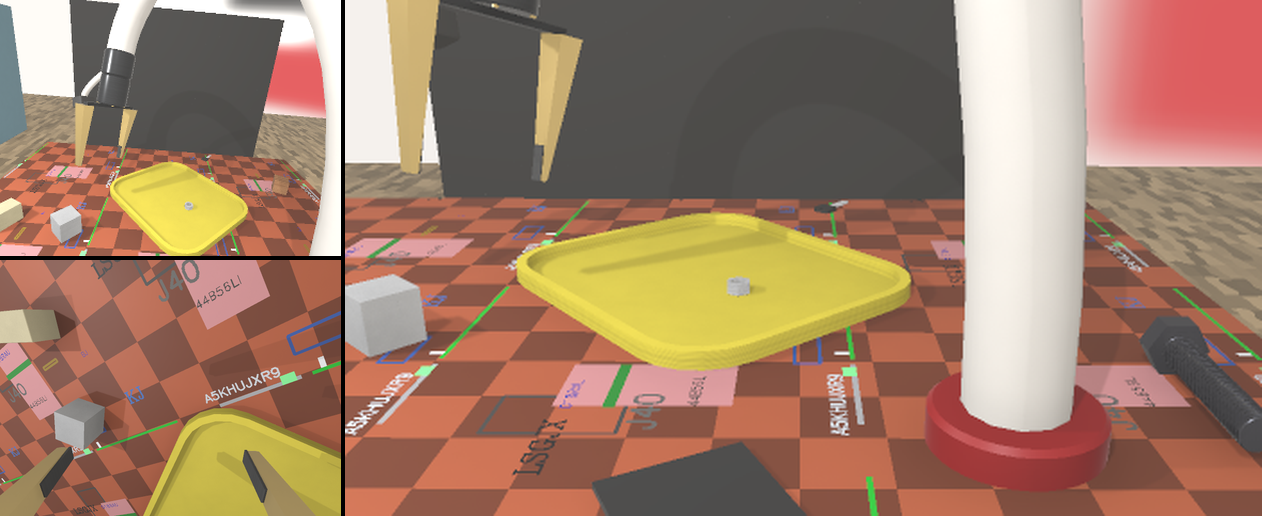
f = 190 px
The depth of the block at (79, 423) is 19.1 cm.
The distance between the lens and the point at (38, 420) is 26.1 cm.
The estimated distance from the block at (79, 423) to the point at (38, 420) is 11.5 cm.
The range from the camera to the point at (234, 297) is 14.8 cm.
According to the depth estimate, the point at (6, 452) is 31.0 cm from the camera.
